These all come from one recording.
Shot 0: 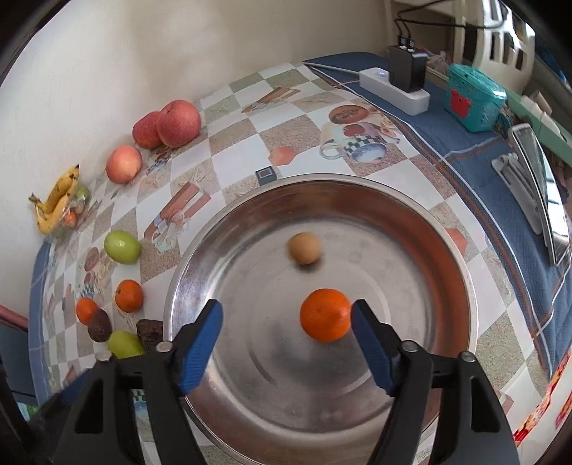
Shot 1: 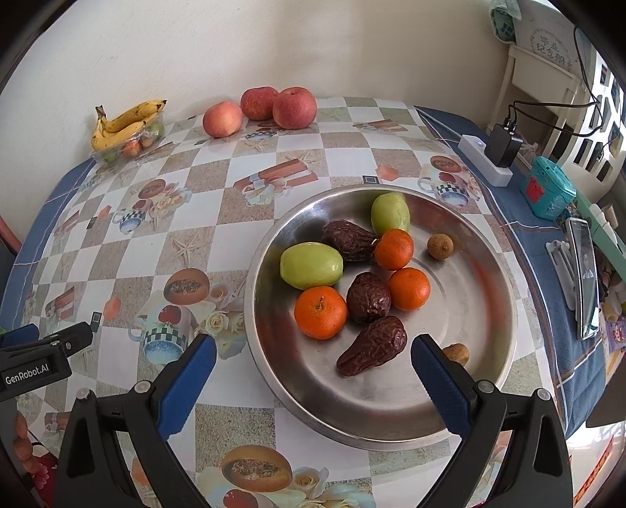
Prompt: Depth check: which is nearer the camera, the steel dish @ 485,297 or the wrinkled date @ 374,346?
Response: the wrinkled date

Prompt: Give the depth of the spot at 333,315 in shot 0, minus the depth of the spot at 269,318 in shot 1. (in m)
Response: -0.048 metres

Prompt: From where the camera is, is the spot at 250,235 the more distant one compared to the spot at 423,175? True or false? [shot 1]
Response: false

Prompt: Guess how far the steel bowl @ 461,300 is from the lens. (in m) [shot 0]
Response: about 0.113 metres

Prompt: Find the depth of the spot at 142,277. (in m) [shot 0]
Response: about 0.218 metres

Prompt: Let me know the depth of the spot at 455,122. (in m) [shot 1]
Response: about 0.409 metres

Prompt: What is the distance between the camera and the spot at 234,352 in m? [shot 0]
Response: about 0.162 metres

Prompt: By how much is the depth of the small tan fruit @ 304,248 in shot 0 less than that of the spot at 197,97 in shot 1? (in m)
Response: 0.233 metres

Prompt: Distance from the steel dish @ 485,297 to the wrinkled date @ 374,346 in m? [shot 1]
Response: about 0.130 metres

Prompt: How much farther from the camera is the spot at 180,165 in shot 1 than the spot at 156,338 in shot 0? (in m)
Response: 0.164 metres

